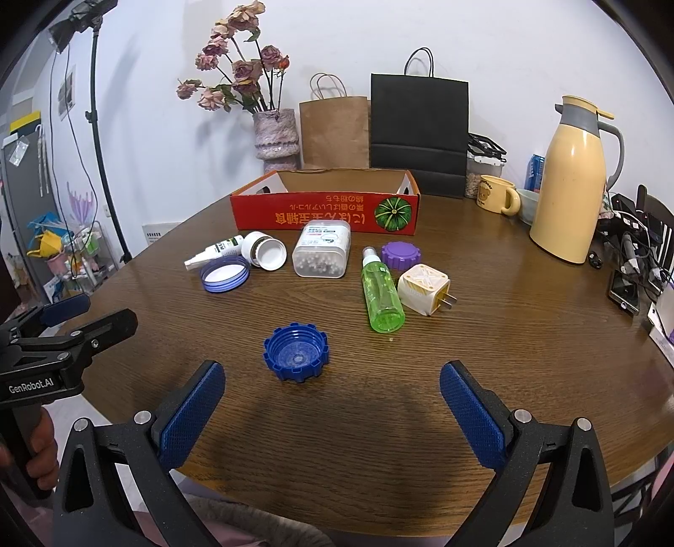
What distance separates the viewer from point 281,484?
12.8cm

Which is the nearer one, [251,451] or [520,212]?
[251,451]

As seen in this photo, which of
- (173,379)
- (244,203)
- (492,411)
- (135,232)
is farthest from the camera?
(135,232)

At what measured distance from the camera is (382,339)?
229 mm

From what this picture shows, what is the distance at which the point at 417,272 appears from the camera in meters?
0.259

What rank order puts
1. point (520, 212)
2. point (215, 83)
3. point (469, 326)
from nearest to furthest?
point (469, 326) < point (520, 212) < point (215, 83)

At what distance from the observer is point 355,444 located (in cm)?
15.2

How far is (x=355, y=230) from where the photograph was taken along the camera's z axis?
419 mm

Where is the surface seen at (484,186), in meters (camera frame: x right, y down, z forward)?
(0.362, -0.238, 0.509)

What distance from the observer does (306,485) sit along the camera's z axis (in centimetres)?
12.7

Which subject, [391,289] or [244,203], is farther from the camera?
[244,203]

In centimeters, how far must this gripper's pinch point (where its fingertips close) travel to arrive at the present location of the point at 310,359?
8.7

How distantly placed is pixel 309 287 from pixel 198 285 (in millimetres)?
156

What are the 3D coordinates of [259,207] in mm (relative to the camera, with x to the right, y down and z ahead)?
(-127, -136, 420)

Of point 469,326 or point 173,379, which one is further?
point 469,326

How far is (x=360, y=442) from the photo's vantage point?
15.2cm

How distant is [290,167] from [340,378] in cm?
66.6

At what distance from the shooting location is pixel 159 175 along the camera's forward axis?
0.890 metres

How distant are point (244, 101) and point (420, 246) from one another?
627mm

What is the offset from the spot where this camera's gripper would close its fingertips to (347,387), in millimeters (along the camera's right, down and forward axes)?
(10, 43, 62)

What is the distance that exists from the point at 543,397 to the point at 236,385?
0.266m

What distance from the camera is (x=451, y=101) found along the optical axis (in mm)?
462

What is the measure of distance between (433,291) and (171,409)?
22.6 cm

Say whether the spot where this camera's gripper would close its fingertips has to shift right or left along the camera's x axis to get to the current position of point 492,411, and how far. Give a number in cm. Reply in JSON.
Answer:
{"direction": "right", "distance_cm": 5.2}

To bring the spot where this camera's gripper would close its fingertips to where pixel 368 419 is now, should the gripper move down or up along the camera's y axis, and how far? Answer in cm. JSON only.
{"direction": "down", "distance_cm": 5.9}

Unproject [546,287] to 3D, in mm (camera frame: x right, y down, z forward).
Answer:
(305, 2, 276)

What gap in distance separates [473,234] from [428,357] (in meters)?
0.304
